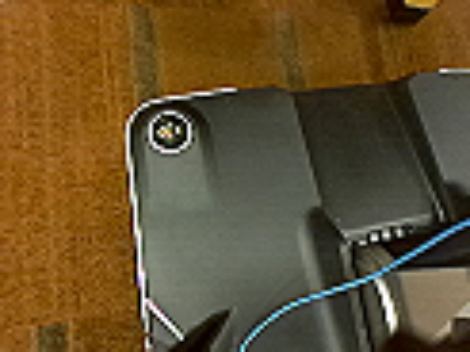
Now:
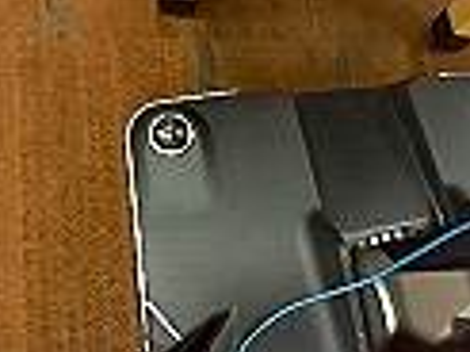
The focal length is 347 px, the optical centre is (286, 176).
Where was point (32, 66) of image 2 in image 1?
out of view
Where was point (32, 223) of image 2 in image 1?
out of view
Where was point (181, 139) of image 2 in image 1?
moved
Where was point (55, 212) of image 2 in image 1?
out of view
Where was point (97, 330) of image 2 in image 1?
[16, 299]
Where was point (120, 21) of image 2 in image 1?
out of view
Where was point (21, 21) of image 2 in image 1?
out of view
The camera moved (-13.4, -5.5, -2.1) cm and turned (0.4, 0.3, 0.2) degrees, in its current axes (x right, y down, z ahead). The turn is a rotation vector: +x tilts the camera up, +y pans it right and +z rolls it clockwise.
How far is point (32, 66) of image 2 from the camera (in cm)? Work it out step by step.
Match in image 1: out of view, so can't triangulate
Depth by eye ≈ 67.3 cm
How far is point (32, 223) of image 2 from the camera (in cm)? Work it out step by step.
Match in image 1: out of view, so can't triangulate
Depth by eye ≈ 62.7 cm
